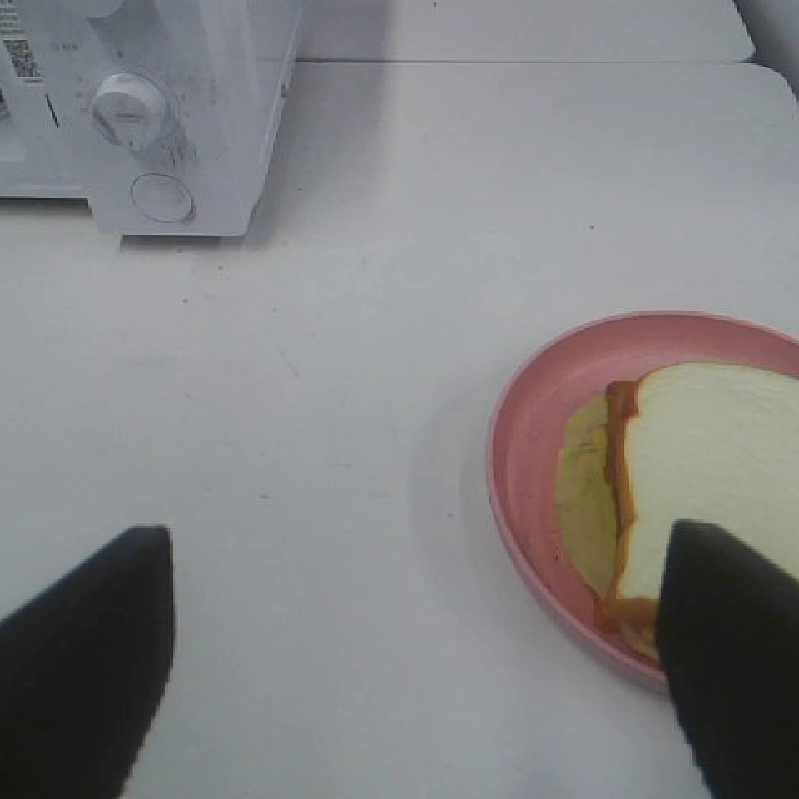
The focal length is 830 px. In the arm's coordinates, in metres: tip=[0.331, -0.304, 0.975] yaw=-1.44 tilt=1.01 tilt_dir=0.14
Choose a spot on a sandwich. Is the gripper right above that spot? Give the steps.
Sandwich: pixel (724, 475)
Where the gripper would land: below the image
Gap right in the image: about 0.136 m
Gap up in the image: about 0.131 m
Image right, in the arm's axes = (cos(yaw), sin(yaw)) = (cos(-1.44), sin(-1.44)) = (0.130, -0.991)
Image up, in the arm's axes = (-sin(yaw), cos(yaw)) = (0.991, 0.130)
Move = gap right * image right + gap up * image up = 0.136 * (0.130, -0.991) + 0.131 * (0.991, 0.130) = (0.148, -0.118) m
Target = tip + move = (0.331, -0.304) + (0.148, -0.118) = (0.479, -0.422) m
Length of the move = sqrt(0.148^2 + (-0.118)^2) = 0.189 m
Lined up (within 0.02 m)? 0.189 >= 0.02, so no
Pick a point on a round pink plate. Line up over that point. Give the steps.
Round pink plate: pixel (526, 418)
Where the gripper would land: below the image
Gap right in the image: about 0.061 m
Gap up in the image: about 0.187 m
Image right, in the arm's axes = (cos(yaw), sin(yaw)) = (cos(-1.44), sin(-1.44)) = (0.130, -0.991)
Image up, in the arm's axes = (-sin(yaw), cos(yaw)) = (0.991, 0.130)
Move = gap right * image right + gap up * image up = 0.061 * (0.130, -0.991) + 0.187 * (0.991, 0.130) = (0.193, -0.036) m
Target = tip + move = (0.331, -0.304) + (0.193, -0.036) = (0.524, -0.340) m
Length of the move = sqrt(0.193^2 + (-0.036)^2) = 0.196 m
Lined up before moving (within 0.02 m)? 0.196 >= 0.02, so no
